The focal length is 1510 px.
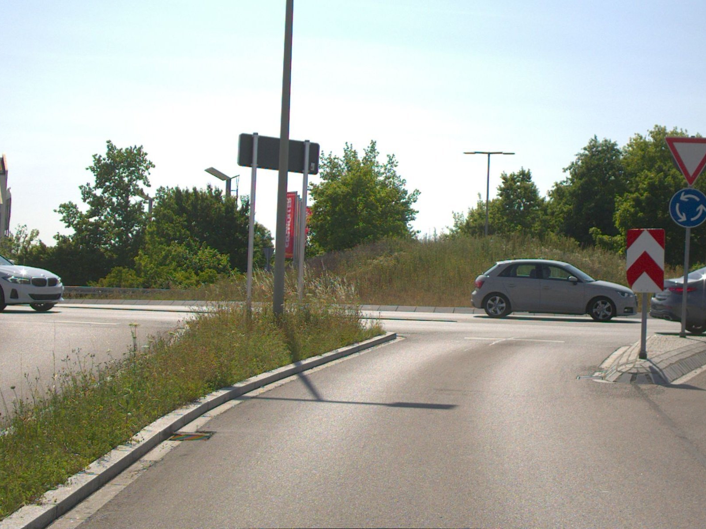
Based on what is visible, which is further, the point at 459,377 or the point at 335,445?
the point at 459,377

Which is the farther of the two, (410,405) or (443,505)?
(410,405)

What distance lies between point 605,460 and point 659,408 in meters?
3.71

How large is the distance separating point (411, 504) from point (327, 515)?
22.6 inches

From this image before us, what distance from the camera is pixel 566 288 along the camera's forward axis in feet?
117

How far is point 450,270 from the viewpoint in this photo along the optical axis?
4843cm

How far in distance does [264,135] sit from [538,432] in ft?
39.1

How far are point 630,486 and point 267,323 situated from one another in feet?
34.2

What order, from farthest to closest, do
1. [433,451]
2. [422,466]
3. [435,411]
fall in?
[435,411] → [433,451] → [422,466]

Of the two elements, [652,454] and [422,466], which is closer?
[422,466]

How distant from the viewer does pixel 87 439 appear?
999 cm

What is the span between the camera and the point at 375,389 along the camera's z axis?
15480 millimetres

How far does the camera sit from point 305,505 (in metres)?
8.60

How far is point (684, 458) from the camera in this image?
1082cm

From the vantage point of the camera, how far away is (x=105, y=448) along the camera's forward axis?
32.5ft

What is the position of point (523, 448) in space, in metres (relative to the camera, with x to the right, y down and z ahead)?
(1.27, 1.36, 11.26)

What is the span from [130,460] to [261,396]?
479cm

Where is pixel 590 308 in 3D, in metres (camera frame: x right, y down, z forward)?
(5.56, 1.02, 35.36)

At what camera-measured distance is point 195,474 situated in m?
9.66

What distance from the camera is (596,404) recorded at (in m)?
14.6

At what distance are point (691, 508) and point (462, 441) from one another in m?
3.02

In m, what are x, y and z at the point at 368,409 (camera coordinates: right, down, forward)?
(0.14, 1.30, 13.61)

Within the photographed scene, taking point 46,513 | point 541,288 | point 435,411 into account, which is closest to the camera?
point 46,513
